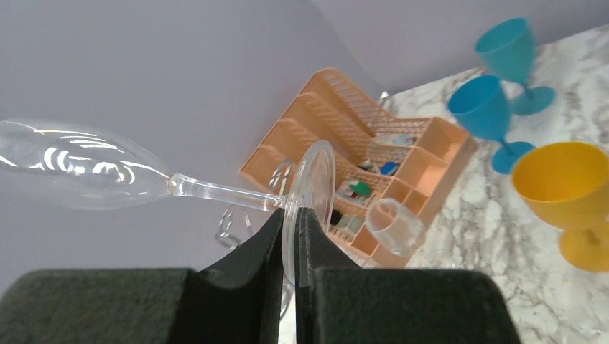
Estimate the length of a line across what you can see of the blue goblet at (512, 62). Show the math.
True size: about 18.4 cm
Edges: (497, 25), (532, 113)
Size in pixels = sqrt((532 - 497)^2 + (113 - 25)^2) = 95 px
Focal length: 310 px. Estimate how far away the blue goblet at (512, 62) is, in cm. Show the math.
Depth = focal length * true size / size in pixels = 310 * 18.4 / 95 = 60.0 cm
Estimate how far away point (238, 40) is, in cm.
76.5
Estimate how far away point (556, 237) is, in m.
0.438
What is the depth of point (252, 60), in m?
0.786
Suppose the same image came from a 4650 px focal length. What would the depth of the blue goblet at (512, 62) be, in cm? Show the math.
Depth = focal length * true size / size in pixels = 4650 * 18.4 / 95 = 900.6 cm
